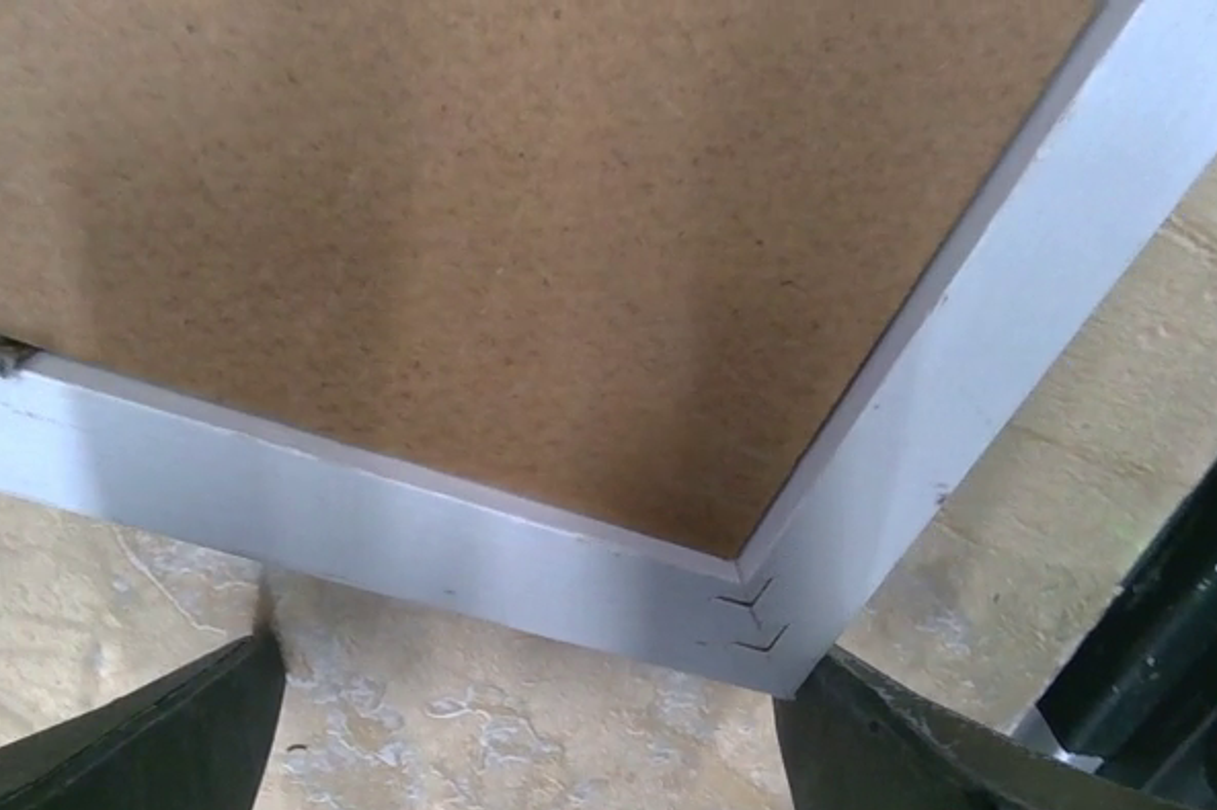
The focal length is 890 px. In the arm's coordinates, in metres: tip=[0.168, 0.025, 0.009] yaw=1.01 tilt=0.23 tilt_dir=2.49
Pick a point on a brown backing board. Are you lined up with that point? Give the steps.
Brown backing board: at (512, 236)
Going straight down, the gripper lands at: (525, 635)
Error right in the picture ≈ 0.001 m
Error up in the picture ≈ 0.076 m
Picture right, in the arm's axes = (cos(yaw), sin(yaw)) = (cos(1.01), sin(1.01)) = (0.532, 0.847)
Picture up, in the arm's axes = (-sin(yaw), cos(yaw)) = (-0.847, 0.532)
Move = error right * picture right + error up * picture up = 0.001 * (0.532, 0.847) + 0.076 * (-0.847, 0.532) = (-0.064, 0.041) m
Target = tip + move = (0.168, 0.025) + (-0.064, 0.041) = (0.104, 0.066) m
Distance to move = sqrt((-0.064)^2 + 0.041^2) = 0.076 m
Lined up (within 0.02 m)? 0.076 >= 0.02, so no
